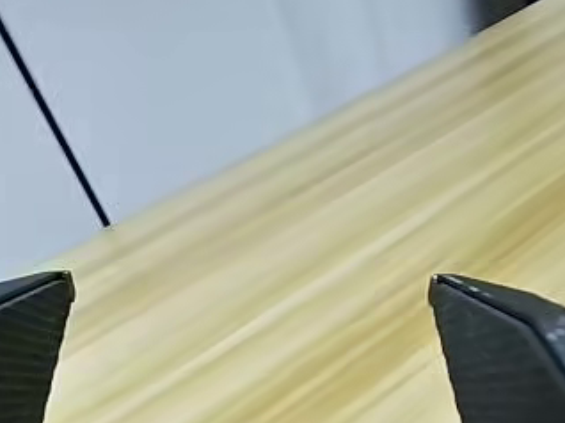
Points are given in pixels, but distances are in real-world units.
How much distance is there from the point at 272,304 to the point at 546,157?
27.5 cm

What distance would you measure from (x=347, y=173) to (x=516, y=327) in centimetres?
59.2

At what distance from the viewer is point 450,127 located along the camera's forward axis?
673mm

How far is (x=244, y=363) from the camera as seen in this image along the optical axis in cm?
34.5

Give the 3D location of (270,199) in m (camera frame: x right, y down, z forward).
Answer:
(-0.015, -0.014, 0.674)

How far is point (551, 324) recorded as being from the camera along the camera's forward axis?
0.068m

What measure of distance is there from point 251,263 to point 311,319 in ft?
0.482

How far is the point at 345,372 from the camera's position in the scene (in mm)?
300

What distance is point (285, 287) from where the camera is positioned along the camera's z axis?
43.1 centimetres

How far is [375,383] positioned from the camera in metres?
0.283

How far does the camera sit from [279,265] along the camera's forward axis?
0.474 metres

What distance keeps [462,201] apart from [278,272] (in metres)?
0.167

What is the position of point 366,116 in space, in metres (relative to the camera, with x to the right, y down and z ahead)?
(0.136, -0.152, 0.891)

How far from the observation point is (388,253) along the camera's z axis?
42.0 cm

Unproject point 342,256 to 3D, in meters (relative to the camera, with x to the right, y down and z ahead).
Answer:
(0.049, 0.038, 0.442)

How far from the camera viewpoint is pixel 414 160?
606 millimetres

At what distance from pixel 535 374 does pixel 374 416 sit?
212 millimetres
